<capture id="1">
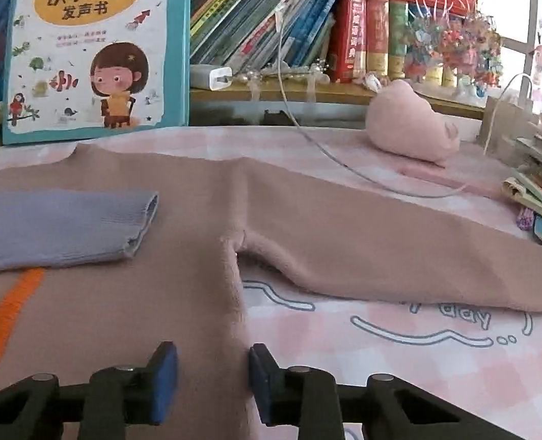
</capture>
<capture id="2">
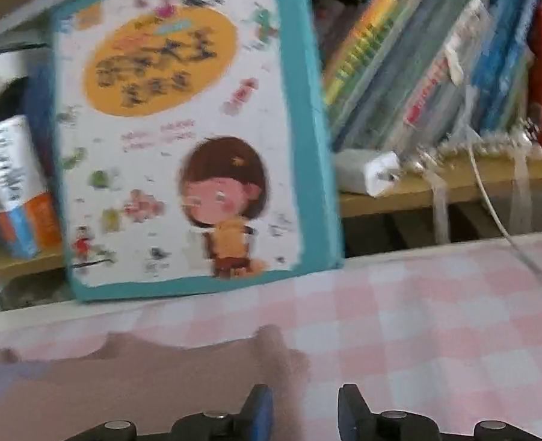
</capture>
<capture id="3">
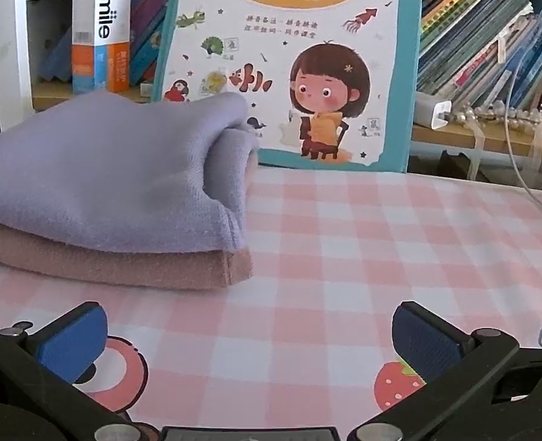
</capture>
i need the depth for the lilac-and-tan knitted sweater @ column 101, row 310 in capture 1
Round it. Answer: Looks like 18 cm.
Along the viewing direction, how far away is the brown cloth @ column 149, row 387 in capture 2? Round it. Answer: I'd say 23 cm.
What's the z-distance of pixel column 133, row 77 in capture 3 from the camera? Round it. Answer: 49 cm from the camera.
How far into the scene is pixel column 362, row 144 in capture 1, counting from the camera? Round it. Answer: Roughly 42 cm.
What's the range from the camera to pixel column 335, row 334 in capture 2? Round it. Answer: I'd estimate 26 cm.
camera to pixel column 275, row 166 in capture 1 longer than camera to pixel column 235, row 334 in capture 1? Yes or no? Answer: Yes.
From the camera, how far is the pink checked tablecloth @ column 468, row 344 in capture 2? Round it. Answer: 23 cm or so.
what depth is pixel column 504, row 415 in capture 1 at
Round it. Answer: Close to 15 cm.
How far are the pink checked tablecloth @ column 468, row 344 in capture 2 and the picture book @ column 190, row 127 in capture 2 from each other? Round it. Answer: It's about 25 cm.
